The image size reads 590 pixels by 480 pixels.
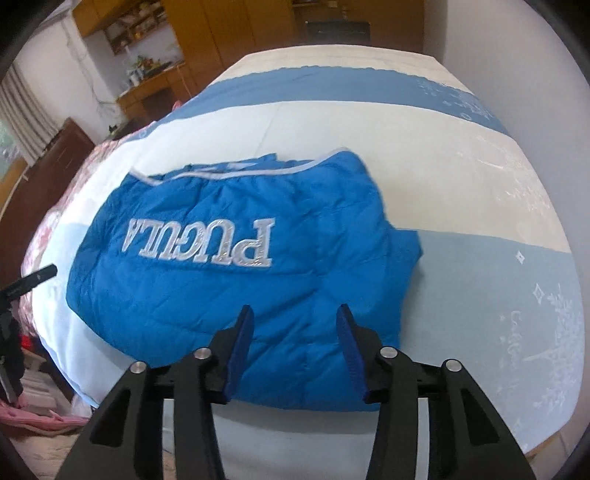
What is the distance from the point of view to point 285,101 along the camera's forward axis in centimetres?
44.0

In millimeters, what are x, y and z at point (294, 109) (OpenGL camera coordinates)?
(-5, 296, -414)

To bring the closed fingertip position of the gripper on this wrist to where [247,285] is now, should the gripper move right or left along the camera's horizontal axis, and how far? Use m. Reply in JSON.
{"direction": "left", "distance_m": 0.045}

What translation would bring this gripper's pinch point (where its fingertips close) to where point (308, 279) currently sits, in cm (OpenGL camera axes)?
(0.9, 1.0, -6.5)

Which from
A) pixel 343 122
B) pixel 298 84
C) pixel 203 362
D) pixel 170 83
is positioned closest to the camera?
pixel 203 362

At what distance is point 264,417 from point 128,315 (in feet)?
0.598

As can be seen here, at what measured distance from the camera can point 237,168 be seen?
0.942ft

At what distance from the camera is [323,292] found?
188 mm

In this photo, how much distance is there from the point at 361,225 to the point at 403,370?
157 millimetres

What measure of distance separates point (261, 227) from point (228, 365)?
0.534ft

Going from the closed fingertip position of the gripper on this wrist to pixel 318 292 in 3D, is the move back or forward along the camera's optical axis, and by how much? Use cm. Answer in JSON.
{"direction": "forward", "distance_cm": 5.9}

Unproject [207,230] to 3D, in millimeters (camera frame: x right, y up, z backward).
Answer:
(-95, 19, -227)

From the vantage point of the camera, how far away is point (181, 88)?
5.654ft

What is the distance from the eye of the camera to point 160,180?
306 mm

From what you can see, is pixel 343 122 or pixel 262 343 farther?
pixel 343 122

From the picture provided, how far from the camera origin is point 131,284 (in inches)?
8.34

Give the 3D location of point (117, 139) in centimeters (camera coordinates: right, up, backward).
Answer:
(-194.4, 119.0, -164.0)

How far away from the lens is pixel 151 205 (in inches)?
10.35

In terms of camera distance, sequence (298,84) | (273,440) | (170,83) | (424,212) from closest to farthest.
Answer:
(273,440)
(424,212)
(298,84)
(170,83)

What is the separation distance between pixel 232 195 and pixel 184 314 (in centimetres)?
14.0

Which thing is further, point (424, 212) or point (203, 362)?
point (424, 212)

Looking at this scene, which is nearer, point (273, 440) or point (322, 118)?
point (273, 440)

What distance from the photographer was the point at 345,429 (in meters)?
0.159

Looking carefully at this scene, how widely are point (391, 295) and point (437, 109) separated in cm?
49.0

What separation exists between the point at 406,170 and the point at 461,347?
25.2 cm

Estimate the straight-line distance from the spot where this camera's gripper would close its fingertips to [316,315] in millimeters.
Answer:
54

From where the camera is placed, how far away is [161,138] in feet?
1.571
